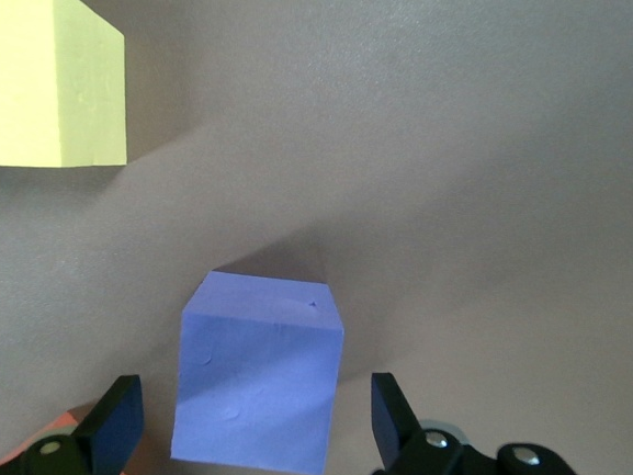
Is the yellow block at [30, 91] to the left or right of the purple block at [261, 346] in the image? left
Starting from the yellow block at [30, 91], which way in the image do you go to reach the purple block at [261, 346]: up or down? down
